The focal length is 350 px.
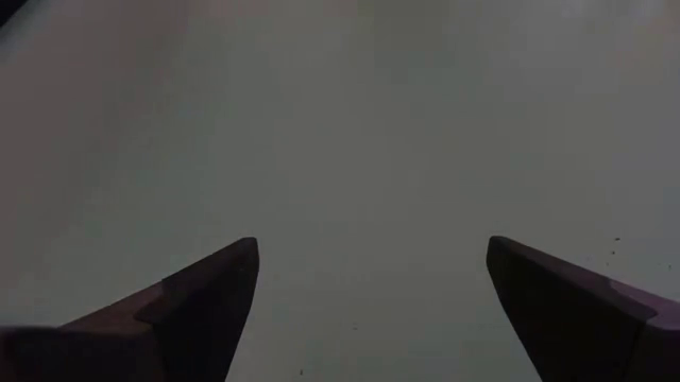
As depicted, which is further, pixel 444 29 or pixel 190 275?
pixel 444 29

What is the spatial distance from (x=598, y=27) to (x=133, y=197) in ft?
1.053

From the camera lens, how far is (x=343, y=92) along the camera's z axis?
0.755 ft

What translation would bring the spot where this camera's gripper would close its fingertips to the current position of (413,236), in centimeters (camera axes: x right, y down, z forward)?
(2.6, 0.2, 6.6)

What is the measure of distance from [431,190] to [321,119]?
0.085 m

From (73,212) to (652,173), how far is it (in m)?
0.330

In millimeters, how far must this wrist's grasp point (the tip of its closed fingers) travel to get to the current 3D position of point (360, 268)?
64

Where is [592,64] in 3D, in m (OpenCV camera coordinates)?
(0.154, -0.081, 0.210)

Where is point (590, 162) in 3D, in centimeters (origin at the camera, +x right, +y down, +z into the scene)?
(13.0, -1.7, 17.9)

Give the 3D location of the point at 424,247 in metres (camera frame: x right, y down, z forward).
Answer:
(0.041, 0.027, 0.171)

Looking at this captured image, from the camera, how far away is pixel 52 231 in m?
0.211

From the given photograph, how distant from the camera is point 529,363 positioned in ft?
0.463

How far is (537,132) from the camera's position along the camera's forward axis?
193mm

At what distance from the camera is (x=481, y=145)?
19.5 cm

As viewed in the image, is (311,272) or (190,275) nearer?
(190,275)

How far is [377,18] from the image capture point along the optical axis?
10.33 inches

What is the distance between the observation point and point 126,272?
0.190 metres

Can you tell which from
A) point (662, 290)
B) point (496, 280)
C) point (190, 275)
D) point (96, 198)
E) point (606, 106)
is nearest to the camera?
point (190, 275)

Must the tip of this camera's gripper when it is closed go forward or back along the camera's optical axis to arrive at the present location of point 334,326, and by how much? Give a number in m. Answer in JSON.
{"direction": "forward", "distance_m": 0.050}

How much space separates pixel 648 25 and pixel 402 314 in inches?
9.53

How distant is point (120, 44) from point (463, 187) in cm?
31.2

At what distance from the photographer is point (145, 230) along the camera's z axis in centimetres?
20.1

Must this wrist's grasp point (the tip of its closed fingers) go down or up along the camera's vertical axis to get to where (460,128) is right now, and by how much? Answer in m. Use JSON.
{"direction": "up", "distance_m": 0.058}

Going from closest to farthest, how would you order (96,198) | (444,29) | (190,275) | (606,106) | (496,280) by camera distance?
(190,275) < (496,280) < (606,106) < (96,198) < (444,29)

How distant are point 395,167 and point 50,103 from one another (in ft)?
0.922

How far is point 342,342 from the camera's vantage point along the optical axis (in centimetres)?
15.6

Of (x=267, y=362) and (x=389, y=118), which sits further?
(x=389, y=118)
